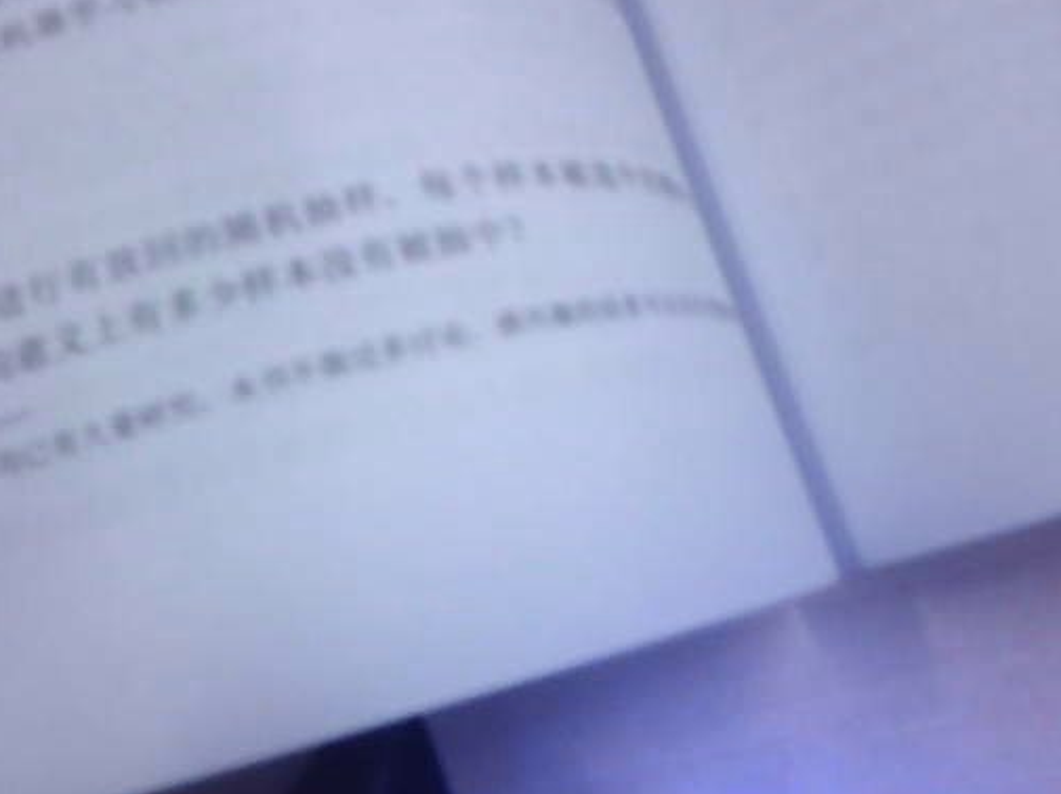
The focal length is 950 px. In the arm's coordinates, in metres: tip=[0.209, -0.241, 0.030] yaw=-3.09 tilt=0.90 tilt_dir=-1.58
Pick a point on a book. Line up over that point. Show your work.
Book: at (377, 282)
Going straight down, the gripper lands at: (382, 729)
Error right in the picture: about -0.002 m
Error up in the picture: about 0.037 m
Picture right, in the arm's axes = (cos(yaw), sin(yaw)) = (cos(-3.09), sin(-3.09)) = (-0.999, -0.052)
Picture up, in the arm's axes = (-sin(yaw), cos(yaw)) = (0.052, -0.999)
Move = error right * picture right + error up * picture up = -0.002 * (-0.999, -0.052) + 0.037 * (0.052, -0.999) = (0.004, -0.037) m
New position = tip + move = (0.209, -0.241) + (0.004, -0.037) = (0.213, -0.278) m
Length of the move = sqrt(0.004^2 + (-0.037)^2) = 0.037 m
Lined up before the move (within 0.02 m)? 0.037 >= 0.02, so no
